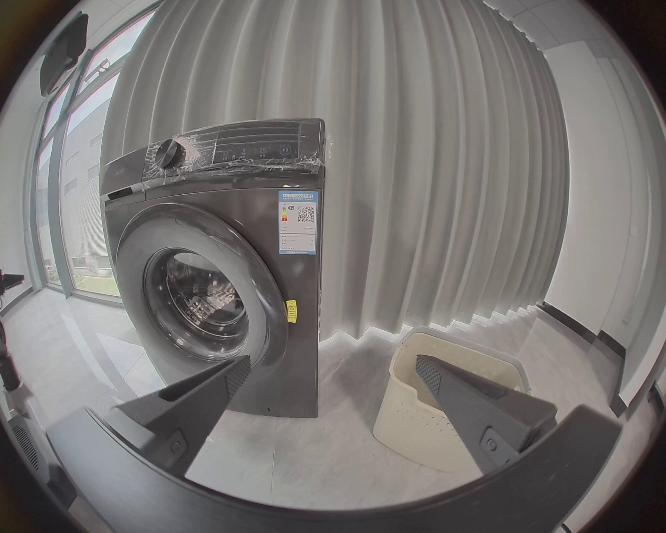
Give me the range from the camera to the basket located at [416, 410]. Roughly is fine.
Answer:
around 32 cm
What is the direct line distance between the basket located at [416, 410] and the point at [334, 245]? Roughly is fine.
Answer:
around 65 cm
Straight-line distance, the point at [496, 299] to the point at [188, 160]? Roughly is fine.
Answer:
around 165 cm
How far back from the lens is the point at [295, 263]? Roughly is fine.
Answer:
around 32 cm
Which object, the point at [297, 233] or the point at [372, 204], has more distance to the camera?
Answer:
the point at [372, 204]
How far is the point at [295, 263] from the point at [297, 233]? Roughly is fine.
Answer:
around 6 cm
